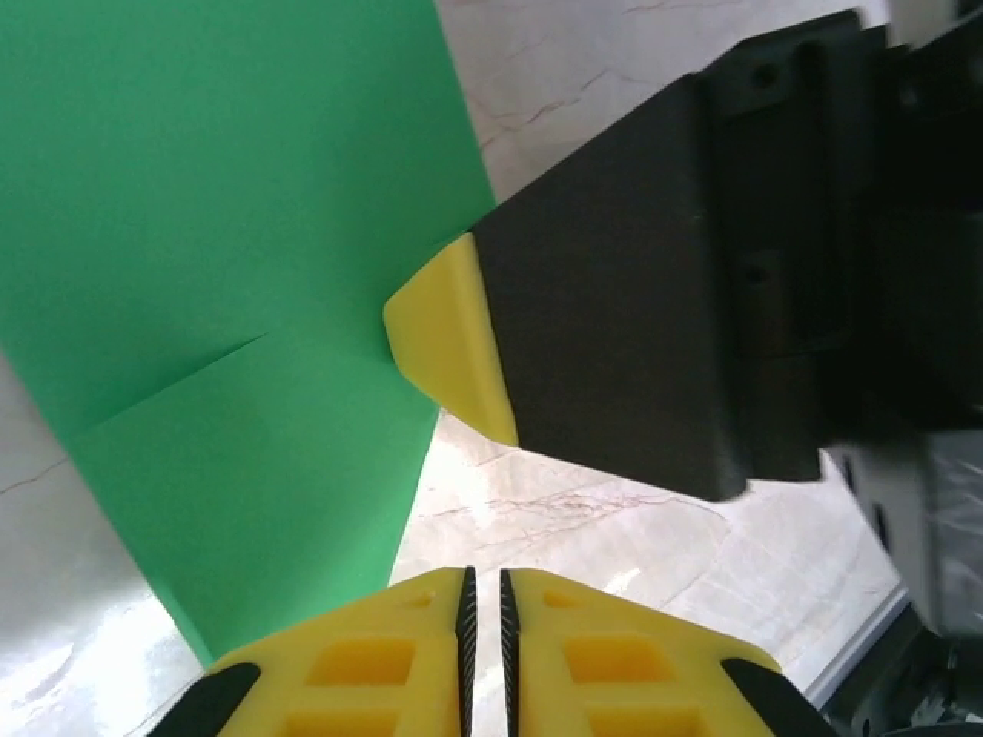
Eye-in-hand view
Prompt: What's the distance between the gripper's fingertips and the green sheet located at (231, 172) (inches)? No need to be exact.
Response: approx 3 inches

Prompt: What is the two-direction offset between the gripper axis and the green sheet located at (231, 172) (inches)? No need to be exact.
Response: left by 2 inches, up by 2 inches

